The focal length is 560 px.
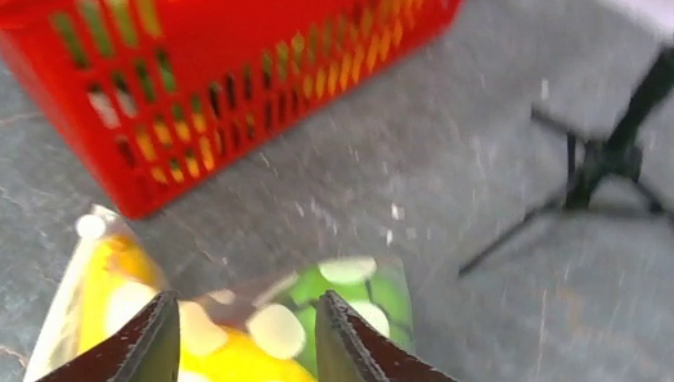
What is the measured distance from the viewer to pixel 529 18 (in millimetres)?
613

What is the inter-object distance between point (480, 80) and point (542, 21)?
0.12 metres

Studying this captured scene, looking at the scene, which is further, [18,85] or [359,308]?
[18,85]

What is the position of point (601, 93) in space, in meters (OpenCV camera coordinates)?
(0.234, -0.086, 0.549)

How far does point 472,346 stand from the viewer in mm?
389

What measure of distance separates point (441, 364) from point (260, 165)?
21.9 cm

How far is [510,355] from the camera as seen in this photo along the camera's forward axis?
1.269 feet

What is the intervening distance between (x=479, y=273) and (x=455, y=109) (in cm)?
16.8

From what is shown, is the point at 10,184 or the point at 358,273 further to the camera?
the point at 10,184

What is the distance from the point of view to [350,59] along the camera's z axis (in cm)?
49.4

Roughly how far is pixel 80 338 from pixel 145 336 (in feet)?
0.61

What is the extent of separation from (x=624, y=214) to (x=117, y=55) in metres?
0.39

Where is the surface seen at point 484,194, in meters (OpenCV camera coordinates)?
(0.116, 0.004, 0.471)

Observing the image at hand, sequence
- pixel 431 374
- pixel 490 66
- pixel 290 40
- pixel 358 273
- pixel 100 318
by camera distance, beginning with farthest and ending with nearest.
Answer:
pixel 490 66, pixel 290 40, pixel 358 273, pixel 100 318, pixel 431 374

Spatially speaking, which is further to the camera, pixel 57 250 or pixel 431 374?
pixel 57 250

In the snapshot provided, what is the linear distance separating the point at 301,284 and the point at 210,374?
7.5cm

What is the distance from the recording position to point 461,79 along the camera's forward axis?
1.819ft

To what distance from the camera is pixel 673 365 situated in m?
0.39

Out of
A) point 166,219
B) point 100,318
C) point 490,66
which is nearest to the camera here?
point 100,318

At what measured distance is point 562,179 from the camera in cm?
48.4

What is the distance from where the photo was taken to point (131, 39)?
0.31 m

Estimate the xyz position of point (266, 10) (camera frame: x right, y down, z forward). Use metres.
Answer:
(-0.047, -0.116, 0.369)

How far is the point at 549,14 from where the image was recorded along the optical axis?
618mm
